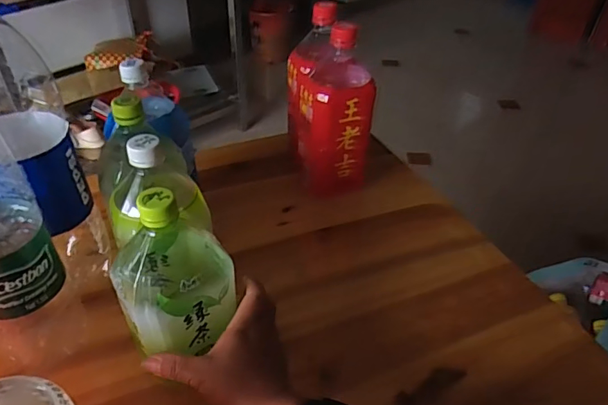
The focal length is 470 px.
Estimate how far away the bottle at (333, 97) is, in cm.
62.9
